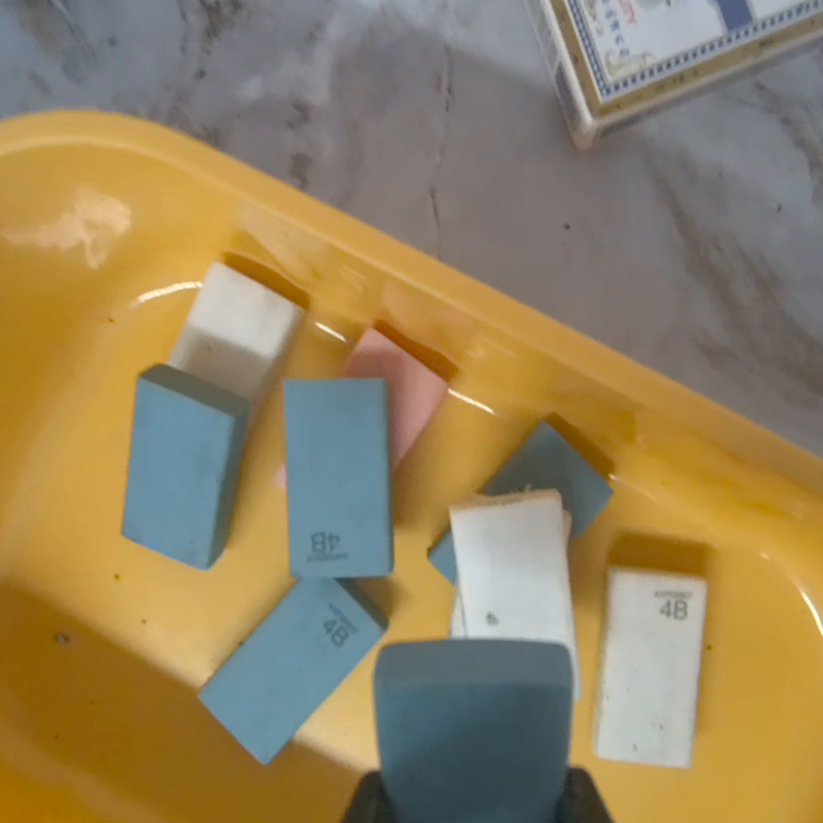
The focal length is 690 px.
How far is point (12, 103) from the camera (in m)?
0.187
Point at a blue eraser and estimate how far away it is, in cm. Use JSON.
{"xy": [337, 509], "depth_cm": 16.1}
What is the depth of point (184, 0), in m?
0.186
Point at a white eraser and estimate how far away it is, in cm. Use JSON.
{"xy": [651, 641], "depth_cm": 17.1}
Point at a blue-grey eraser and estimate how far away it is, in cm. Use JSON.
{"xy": [296, 659], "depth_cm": 17.1}
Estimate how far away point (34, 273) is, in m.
0.152
